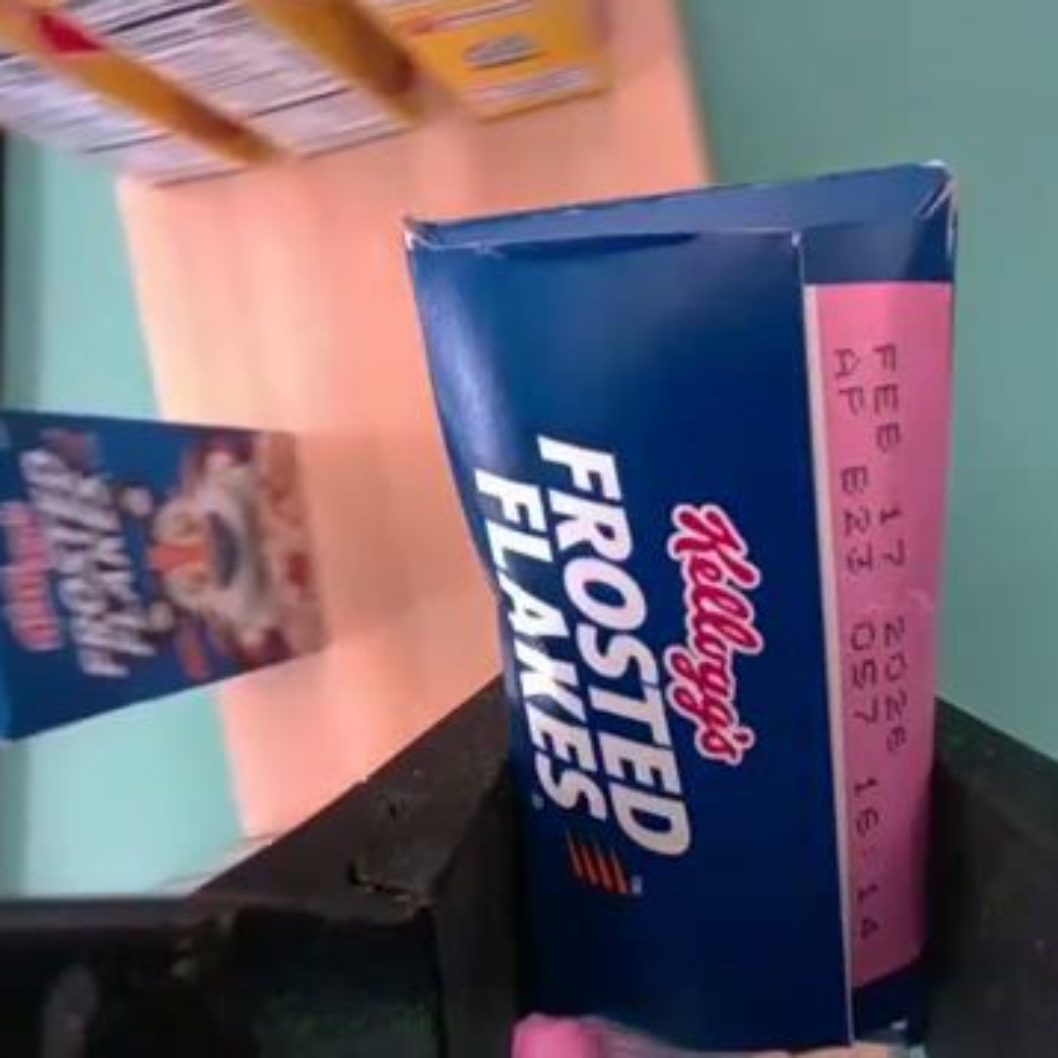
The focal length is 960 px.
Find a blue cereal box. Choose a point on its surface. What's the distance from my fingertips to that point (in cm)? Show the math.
Where the fingertips would meet: pixel (700, 704), depth ≈ 11.0 cm
Blue cereal box: pixel (66, 554), depth ≈ 21.4 cm
Forward = object depth − fingertip depth = 21.4 − 11.0 = 10.4 cm
Right of the fingertips ≈ -13.2 cm
Down from the fingertips ≈ -1.5 cm
Straight-line distance = √(forward² + right² + down²) = √(10.4² + (-13.2)² + (-1.5)²) = 16.9 cm
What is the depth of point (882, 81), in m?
0.293
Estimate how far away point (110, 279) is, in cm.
37.6
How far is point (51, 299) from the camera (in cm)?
38.5
